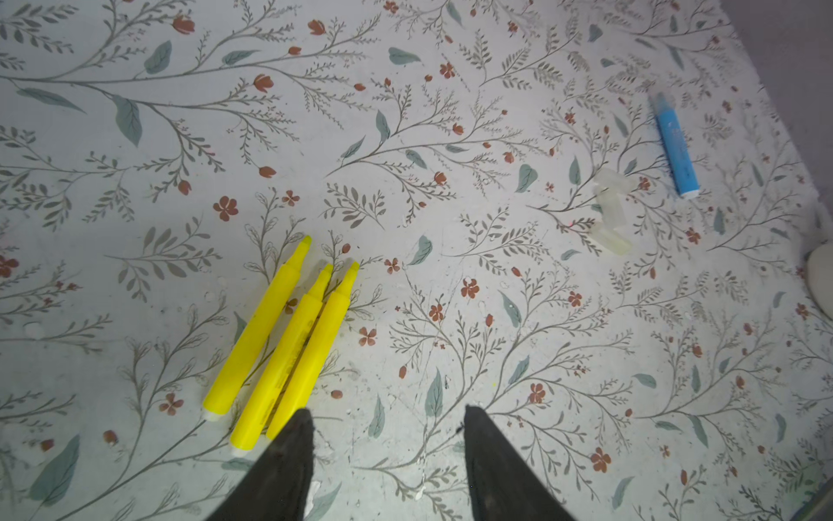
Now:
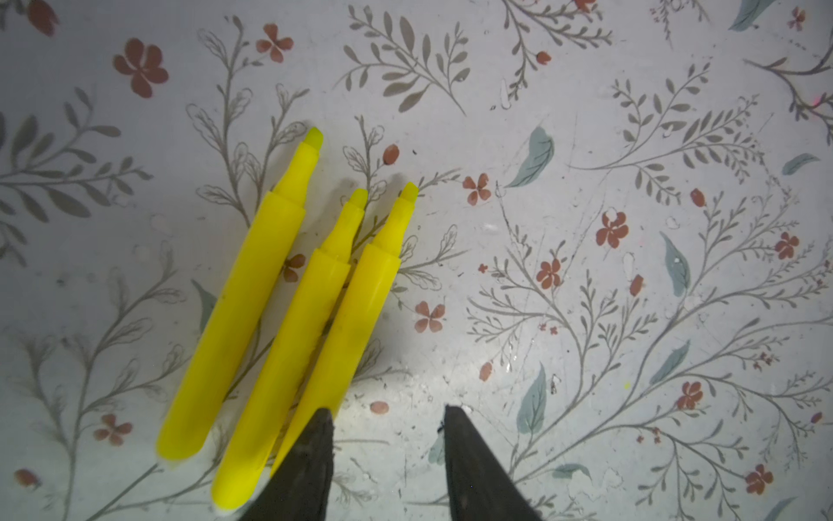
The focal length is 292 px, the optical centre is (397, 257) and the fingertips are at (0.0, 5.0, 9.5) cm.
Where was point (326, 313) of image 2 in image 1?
[306, 332]
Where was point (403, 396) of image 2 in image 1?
[352, 387]
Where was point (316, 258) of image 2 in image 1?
[304, 300]
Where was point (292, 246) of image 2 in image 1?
[291, 294]
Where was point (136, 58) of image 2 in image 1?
[224, 204]
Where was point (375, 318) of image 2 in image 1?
[335, 336]
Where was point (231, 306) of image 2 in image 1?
[253, 328]
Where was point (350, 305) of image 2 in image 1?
[320, 328]
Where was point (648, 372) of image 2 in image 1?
[506, 376]
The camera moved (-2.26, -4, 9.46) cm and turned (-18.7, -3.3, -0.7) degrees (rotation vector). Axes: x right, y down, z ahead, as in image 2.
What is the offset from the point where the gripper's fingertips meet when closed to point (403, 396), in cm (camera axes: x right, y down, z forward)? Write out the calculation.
Match in image 1: (352, 387)
Lens distortion: small
Corrected for the turn = (352, 387) rotated by (18.7, 3.3, 0.7) degrees = (371, 283)
Disparity in y = 283 − 396 = -113 px
Pixels from centre = 283 − 257 = 26 px
Depth = (focal length × move down − pixels from centre × move ahead) ÷ disparity = (292 × (-4) − 26 × 9.46) ÷ (-113) = (-1168 − 245.96) ÷ (-113) = -1413.96 ÷ (-113) = 12.5 cm
Right of the camera ≈ 0.3 cm
Down from the camera ≈ 5.6 cm
Offset = (right, down, depth) − fingertips = (0.3, 5.6, 12.5) − (0.0, 5.0, 9.5) = (0.3, 0.6, 3.0) cm
Between the fingers? no
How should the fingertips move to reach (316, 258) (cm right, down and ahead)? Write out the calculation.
Match in image 1: (304, 300)
Lens distortion: small, but non-square pixels can throw off triangulation
Estimated depth ≈ 10.2 cm
Right of the camera = (x − centre x) × depth ÷ focal length = (316 − 397) × 10.2 ÷ 292 = -2.8 cm
Down from the camera = (y − centre y) × depth ÷ focal length = (258 − 257) × 10.2 ÷ 292 = 0.0 cm
Offset = (right, down, depth) − fingertips = (-2.8, 0.0, 10.2) − (0.0, 5.0, 9.5) = (-2.8, -5.0, 0.7) cm
Between the fingers? no
